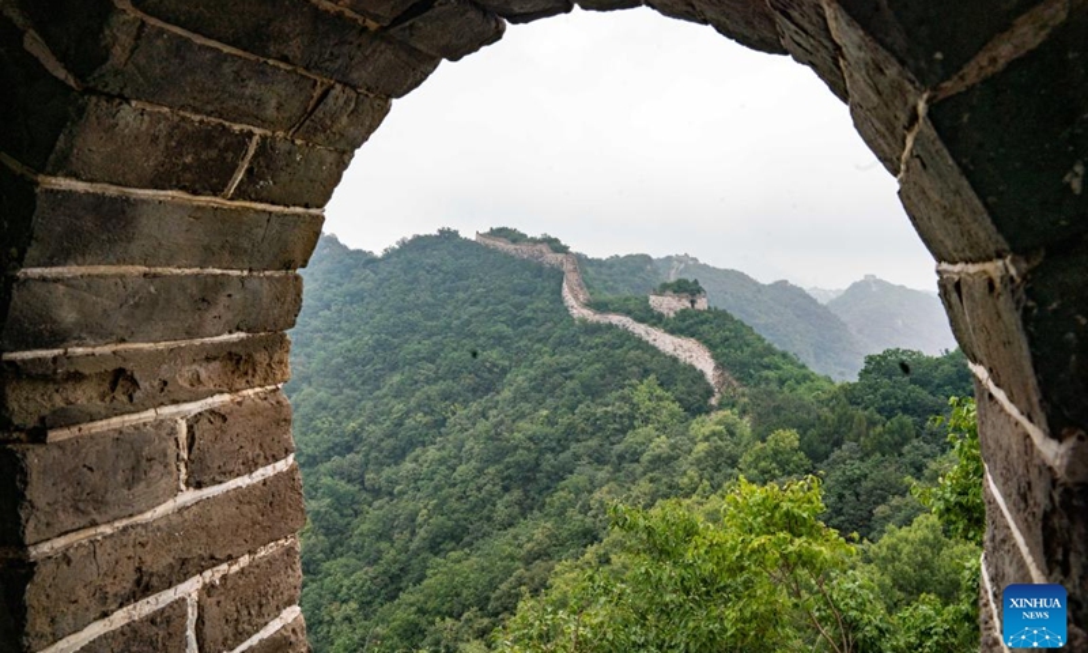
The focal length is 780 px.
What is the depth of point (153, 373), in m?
0.939
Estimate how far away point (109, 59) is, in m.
0.903
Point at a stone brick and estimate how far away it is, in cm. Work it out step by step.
Pixel: (161, 233)
Opposite edges: (14, 211), (316, 241)
Span in the image = √((316 − 14)² + (241 − 211)²) = 303 px
Actual span ≈ 36.0 cm
Depth = focal length × actual span ÷ span in the image = 780 × 36.0 ÷ 303 = 92.7 cm
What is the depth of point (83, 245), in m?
0.917
